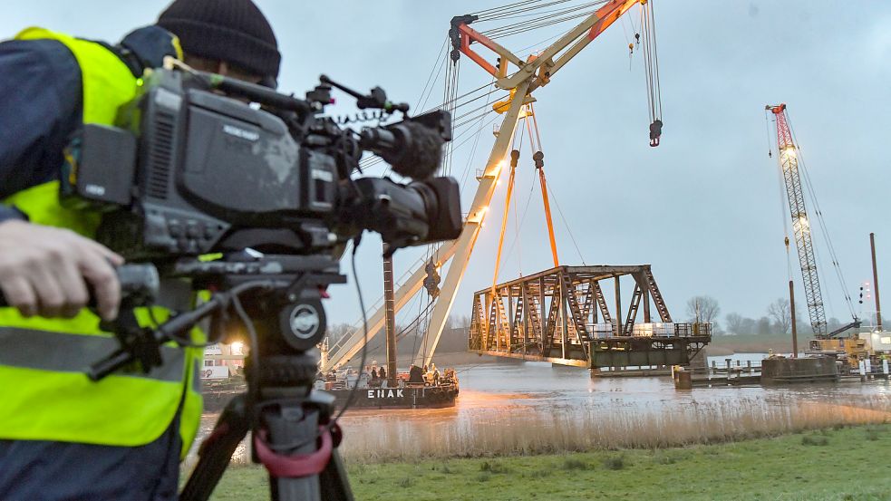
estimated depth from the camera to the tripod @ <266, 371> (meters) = 1.2
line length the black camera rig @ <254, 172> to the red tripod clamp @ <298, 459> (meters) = 0.4
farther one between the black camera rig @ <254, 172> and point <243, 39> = point <243, 39>
